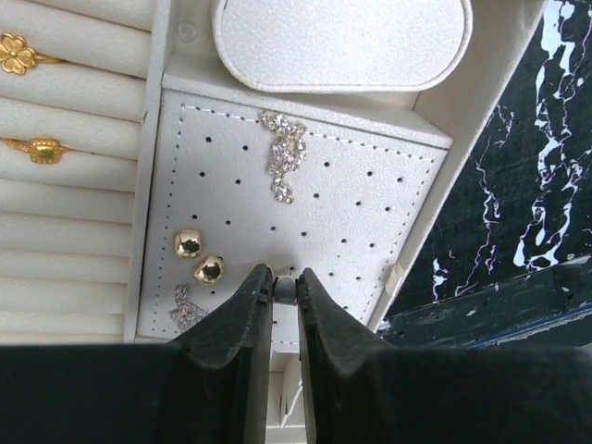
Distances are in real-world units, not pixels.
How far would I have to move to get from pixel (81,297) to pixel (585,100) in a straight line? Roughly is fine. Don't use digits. Twenty-eight centimetres
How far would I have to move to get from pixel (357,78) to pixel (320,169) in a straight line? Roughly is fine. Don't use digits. Three centimetres
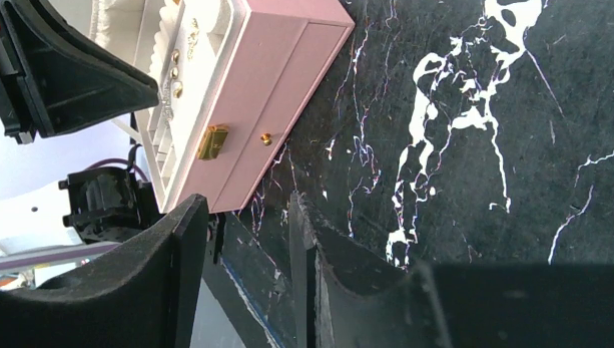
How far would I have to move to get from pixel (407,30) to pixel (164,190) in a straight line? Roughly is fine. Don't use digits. Twenty-six centimetres
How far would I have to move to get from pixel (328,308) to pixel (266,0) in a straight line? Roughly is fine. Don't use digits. Twenty-two centimetres
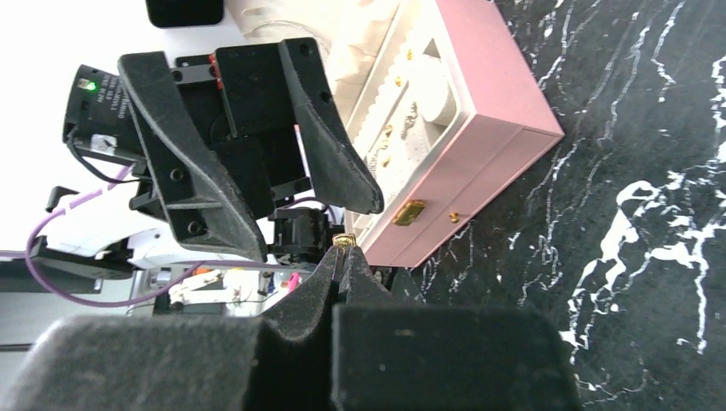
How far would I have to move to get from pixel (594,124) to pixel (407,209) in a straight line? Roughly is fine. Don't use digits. Fifteen centimetres
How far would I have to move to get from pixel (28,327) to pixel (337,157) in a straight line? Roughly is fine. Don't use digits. Three hundred twenty centimetres
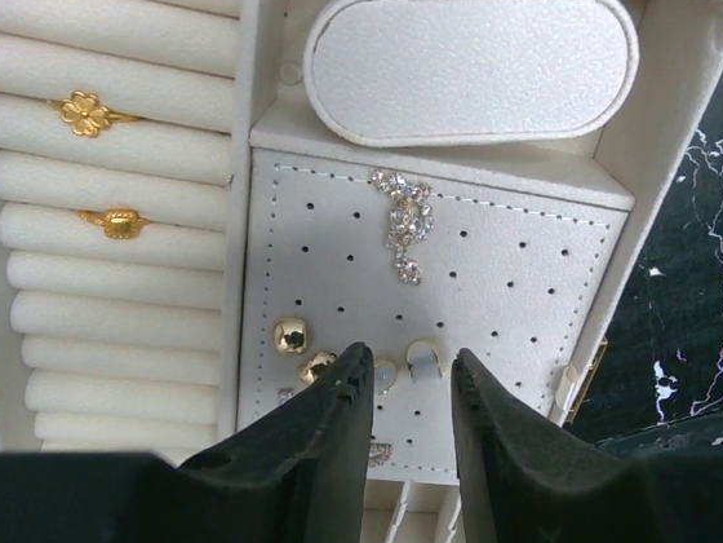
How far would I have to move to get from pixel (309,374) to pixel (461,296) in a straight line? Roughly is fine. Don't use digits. Five centimetres
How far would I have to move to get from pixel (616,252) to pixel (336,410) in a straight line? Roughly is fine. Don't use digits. Nine centimetres
